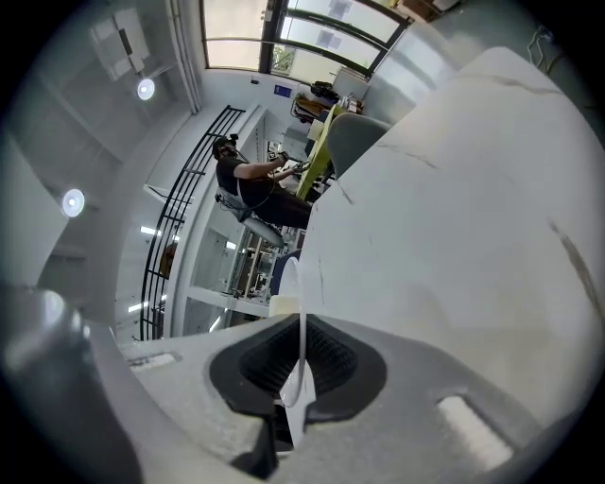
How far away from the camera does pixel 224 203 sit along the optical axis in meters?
1.09

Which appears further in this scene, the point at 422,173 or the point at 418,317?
the point at 422,173

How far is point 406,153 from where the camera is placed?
153mm

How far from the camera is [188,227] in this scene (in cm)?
236.5

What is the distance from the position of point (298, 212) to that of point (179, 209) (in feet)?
10.58

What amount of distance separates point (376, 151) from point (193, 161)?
4.26 m

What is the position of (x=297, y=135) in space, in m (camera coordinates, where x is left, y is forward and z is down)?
(0.187, 3.708, -3.229)

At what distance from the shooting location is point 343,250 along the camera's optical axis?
10.56 inches

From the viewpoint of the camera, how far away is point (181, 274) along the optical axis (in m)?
2.29

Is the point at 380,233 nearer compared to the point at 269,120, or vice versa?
the point at 380,233

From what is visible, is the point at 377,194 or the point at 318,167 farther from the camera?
the point at 318,167

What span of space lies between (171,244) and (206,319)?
2.89 meters

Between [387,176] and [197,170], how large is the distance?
4043 millimetres

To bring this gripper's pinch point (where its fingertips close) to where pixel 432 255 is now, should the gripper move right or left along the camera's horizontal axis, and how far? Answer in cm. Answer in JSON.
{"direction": "right", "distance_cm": 12.3}

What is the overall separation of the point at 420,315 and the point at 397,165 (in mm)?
193

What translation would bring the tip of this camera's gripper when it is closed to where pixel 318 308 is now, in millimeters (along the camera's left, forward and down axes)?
(-39, 190, 92)

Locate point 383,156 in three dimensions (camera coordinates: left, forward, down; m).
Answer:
(-0.138, 0.207, -0.150)

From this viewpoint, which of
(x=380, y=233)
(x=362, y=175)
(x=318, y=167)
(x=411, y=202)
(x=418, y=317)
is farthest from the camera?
(x=318, y=167)

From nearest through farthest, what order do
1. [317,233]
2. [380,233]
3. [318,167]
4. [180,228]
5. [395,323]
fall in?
[395,323]
[380,233]
[317,233]
[318,167]
[180,228]

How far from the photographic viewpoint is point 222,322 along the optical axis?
476.9 centimetres

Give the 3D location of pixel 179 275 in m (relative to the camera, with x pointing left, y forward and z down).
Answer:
(2.451, 2.254, 0.648)

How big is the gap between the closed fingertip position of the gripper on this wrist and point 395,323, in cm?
10.5

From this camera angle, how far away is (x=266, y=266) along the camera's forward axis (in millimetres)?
3051

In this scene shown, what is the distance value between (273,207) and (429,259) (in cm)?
105.5

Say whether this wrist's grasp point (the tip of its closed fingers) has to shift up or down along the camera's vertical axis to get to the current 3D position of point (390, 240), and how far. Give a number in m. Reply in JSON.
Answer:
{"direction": "up", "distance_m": 0.056}

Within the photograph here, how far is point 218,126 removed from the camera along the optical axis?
2952 mm

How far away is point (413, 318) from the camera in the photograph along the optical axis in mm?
102
